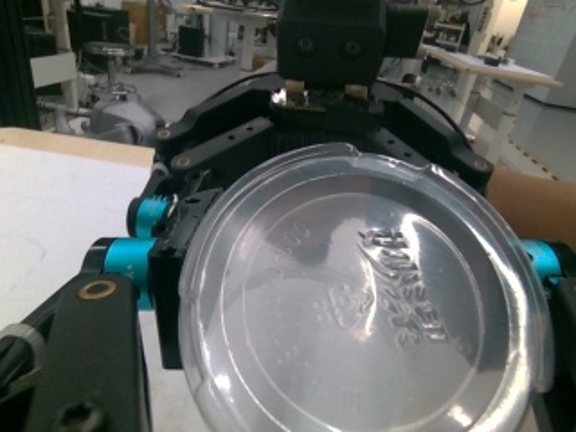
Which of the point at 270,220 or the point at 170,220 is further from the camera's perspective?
the point at 170,220

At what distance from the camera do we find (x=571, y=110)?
510.8cm

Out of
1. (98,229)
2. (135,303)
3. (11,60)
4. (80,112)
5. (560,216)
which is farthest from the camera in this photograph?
(80,112)

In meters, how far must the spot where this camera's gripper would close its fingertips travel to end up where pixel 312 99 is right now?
0.073

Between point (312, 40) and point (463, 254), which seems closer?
point (463, 254)

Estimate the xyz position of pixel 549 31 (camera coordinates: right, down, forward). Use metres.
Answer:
(2.873, -2.025, 4.256)

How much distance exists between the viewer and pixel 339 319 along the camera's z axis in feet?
0.238

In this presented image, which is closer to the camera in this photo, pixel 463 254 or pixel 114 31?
pixel 463 254

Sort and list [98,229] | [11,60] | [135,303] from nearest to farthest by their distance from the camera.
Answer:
[135,303] → [98,229] → [11,60]

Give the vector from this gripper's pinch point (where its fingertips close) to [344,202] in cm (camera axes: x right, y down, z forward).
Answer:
(0.3, -1.0, -3.2)

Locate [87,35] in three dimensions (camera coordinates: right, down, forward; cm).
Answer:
(-146.6, -132.3, 282.9)

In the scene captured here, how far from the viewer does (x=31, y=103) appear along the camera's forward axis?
121.3 centimetres

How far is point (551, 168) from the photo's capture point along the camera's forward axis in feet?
9.721

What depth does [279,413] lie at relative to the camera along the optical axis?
6.7cm

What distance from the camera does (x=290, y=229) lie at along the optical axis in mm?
80

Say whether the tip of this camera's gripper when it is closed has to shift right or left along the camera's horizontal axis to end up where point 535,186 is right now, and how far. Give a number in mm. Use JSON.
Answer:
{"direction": "right", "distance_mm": 175}

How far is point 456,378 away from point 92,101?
3.093 meters

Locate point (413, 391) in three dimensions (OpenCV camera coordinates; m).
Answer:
(0.022, 0.030, 0.067)

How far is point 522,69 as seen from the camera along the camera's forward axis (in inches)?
101.26

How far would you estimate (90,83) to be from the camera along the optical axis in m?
2.784

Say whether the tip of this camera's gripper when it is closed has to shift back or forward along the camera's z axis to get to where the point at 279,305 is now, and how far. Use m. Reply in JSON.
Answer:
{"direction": "back", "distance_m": 0.040}

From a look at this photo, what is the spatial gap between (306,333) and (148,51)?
4380 mm

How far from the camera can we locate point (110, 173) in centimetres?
49.6

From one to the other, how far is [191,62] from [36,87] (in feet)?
8.096

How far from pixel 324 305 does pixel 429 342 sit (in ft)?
0.064

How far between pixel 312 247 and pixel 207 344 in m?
0.027

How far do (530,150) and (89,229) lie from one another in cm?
377.9
